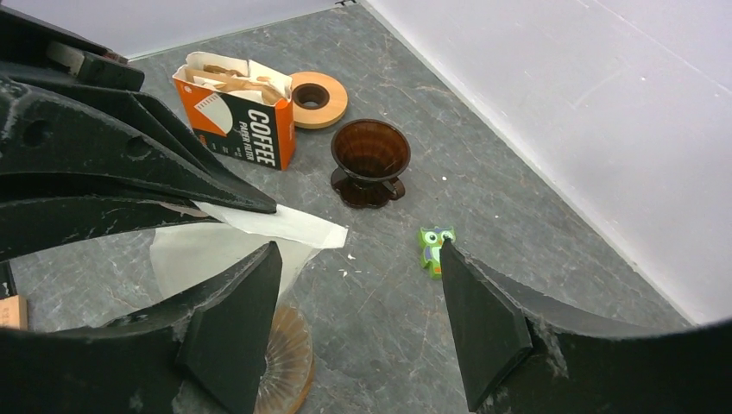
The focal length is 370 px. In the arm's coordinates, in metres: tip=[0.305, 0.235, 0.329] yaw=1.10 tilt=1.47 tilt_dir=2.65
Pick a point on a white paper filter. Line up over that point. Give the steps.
White paper filter: pixel (197, 249)
Where the gripper would land: (320, 377)
Offset right in the image ≈ -0.078 m
Offset up in the image ≈ 0.020 m
Image right, in the arm's axes = (cos(yaw), sin(yaw)) = (cos(1.10), sin(1.10)) = (0.454, 0.891)
Image up, in the arm's axes = (-sin(yaw), cos(yaw)) = (-0.891, 0.454)
Move = offset right × image right + offset up × image up = -0.078 × (0.454, 0.891) + 0.020 × (-0.891, 0.454) = (-0.053, -0.060) m
Target = tip + move = (0.305, 0.235) + (-0.053, -0.060) = (0.252, 0.175) m
Distance to move = √((-0.053)² + (-0.060)²) = 0.080 m
Lined up before the move (within 0.02 m)? 0.080 ≥ 0.02, so no
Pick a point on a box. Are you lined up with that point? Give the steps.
Box: pixel (235, 94)
Where the gripper would land: (320, 377)
Offset right in the image ≈ -0.127 m
Offset up in the image ≈ 0.294 m
Image right, in the arm's axes = (cos(yaw), sin(yaw)) = (cos(1.10), sin(1.10)) = (0.454, 0.891)
Image up, in the arm's axes = (-sin(yaw), cos(yaw)) = (-0.891, 0.454)
Move = offset right × image right + offset up × image up = -0.127 × (0.454, 0.891) + 0.294 × (-0.891, 0.454) = (-0.320, 0.020) m
Target = tip + move = (0.305, 0.235) + (-0.320, 0.020) = (-0.015, 0.255) m
Distance to move = √((-0.320)² + 0.020²) = 0.321 m
Lined up (within 0.02 m)? 0.321 ≥ 0.02, so no
